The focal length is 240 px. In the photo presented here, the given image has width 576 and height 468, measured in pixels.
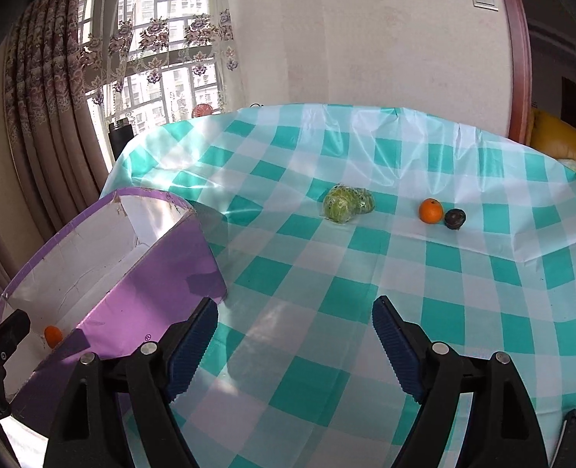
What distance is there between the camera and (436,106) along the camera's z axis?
0.620 meters

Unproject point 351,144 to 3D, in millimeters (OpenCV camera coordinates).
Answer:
(128, -182, 442)

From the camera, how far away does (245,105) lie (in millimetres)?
1077

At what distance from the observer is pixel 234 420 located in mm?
155

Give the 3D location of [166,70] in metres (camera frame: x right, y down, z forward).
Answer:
(-0.593, -0.790, 0.824)

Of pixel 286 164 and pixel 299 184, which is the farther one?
pixel 286 164

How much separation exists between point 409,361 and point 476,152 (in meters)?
0.455

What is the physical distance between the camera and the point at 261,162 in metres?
0.462

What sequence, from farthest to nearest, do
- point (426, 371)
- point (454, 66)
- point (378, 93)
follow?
point (378, 93)
point (454, 66)
point (426, 371)

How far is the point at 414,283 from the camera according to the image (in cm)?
25.7

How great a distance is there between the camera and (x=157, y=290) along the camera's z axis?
0.178m

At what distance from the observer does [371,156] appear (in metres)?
0.430

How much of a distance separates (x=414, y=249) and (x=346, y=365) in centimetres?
19.8

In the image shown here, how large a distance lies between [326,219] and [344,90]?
2.622 ft

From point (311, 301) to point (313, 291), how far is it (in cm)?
1.5

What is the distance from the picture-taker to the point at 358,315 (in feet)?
0.770

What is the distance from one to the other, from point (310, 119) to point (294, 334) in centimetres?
42.6

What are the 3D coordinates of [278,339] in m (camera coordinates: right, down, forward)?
(-0.010, 0.107, 0.223)

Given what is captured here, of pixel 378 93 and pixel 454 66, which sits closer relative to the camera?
pixel 454 66

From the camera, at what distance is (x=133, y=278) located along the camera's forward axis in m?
0.153

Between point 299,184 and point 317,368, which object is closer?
point 317,368

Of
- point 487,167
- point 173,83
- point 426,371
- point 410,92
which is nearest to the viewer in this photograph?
point 426,371

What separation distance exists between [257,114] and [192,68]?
769mm
